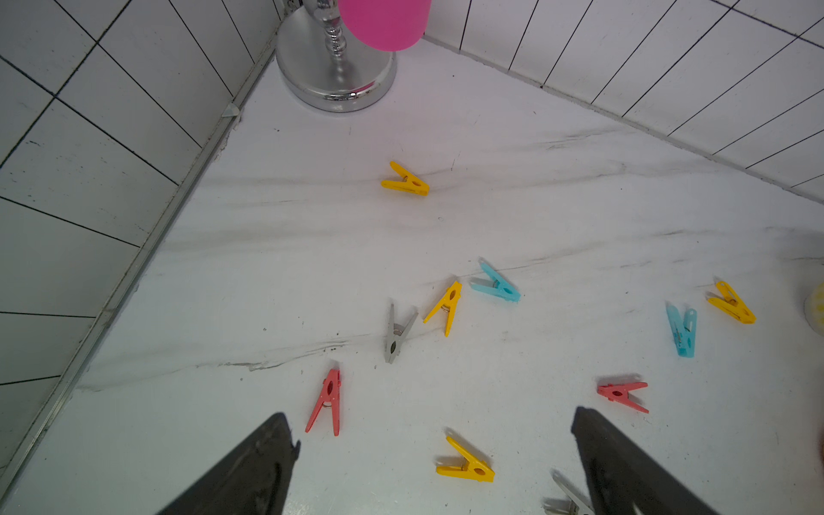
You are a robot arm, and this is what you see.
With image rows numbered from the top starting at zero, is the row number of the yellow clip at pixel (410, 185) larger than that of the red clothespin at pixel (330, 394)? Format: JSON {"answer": "no"}
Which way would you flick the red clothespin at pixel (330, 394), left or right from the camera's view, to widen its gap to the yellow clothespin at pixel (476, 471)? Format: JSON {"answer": "left"}
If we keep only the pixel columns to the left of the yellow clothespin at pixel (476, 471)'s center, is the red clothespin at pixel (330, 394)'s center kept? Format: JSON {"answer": "yes"}
